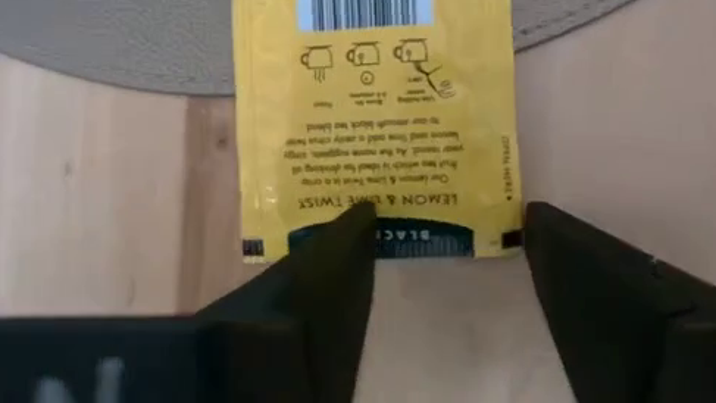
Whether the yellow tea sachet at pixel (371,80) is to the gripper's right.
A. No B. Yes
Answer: A
